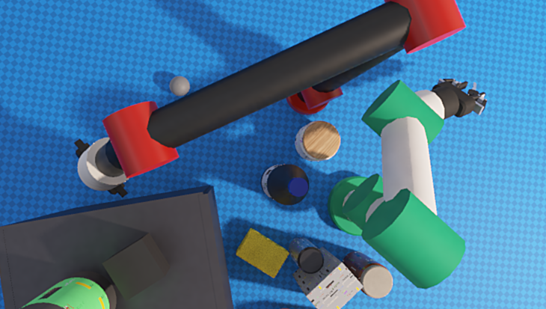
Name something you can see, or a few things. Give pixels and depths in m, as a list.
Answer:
- box (328, 285): 0.840 m
- jar (317, 141): 0.930 m
- sponge (262, 252): 0.968 m

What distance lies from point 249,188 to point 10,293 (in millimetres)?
502

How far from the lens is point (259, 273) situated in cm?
100.2

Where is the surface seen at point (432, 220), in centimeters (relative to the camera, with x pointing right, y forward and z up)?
(22.5, 63.5, -9.3)

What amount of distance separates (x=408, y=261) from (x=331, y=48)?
1.028ft

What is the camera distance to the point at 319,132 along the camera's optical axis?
0.931 meters

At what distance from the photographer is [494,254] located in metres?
1.060

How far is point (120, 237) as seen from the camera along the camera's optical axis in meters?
0.657

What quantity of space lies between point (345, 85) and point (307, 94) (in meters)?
0.188

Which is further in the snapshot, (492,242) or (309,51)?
(492,242)

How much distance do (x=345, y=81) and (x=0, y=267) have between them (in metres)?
0.607

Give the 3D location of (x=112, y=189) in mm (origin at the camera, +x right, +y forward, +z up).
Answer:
(-281, 789, -61)

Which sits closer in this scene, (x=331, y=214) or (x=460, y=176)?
(x=331, y=214)

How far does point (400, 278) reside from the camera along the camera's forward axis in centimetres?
103.5

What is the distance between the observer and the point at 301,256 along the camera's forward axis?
87.8 centimetres

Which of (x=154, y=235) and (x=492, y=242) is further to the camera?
(x=492, y=242)

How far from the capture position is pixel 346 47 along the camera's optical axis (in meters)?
0.561

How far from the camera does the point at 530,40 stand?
1.088m
